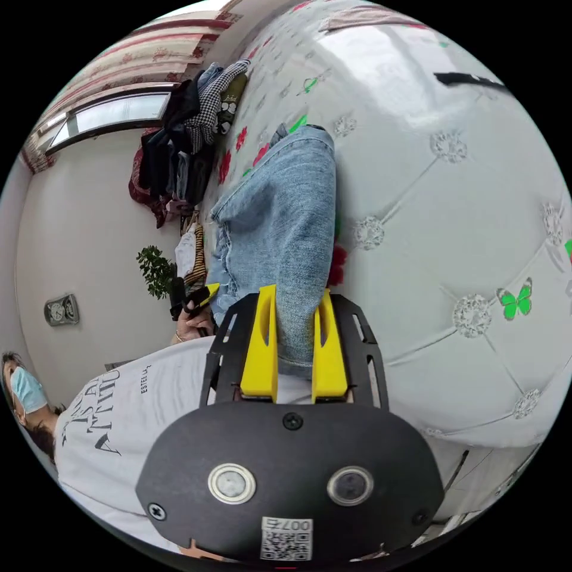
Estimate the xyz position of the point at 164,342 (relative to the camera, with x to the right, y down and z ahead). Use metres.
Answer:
(-1.120, 0.464, 1.247)

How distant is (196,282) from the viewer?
0.795m

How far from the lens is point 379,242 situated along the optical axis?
12.6 centimetres

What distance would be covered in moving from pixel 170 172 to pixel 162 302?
1073 mm

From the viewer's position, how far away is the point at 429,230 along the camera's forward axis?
0.298 feet

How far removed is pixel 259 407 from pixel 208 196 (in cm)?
82.1

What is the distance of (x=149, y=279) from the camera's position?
0.938 m

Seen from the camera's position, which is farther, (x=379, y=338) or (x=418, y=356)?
(x=379, y=338)

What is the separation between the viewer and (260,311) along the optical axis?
0.312ft

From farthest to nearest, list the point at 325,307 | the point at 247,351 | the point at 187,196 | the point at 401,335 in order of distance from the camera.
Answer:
the point at 187,196 → the point at 401,335 → the point at 325,307 → the point at 247,351

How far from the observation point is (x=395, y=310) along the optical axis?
0.398ft

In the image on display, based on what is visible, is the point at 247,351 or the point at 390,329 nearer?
the point at 247,351

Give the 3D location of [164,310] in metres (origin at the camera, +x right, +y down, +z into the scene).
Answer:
(-1.069, 0.159, 1.234)

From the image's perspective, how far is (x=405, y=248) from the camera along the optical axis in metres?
0.109

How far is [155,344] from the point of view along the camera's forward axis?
3.946 feet

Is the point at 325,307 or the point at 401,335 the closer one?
the point at 325,307

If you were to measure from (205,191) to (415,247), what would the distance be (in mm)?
912

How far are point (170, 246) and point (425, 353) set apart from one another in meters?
1.646

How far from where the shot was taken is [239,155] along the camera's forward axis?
337 millimetres

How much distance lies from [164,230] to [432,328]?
1700 mm

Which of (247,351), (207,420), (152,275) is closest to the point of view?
(207,420)

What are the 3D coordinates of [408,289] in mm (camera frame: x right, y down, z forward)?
(95, -2, 111)

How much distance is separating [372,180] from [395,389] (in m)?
0.190
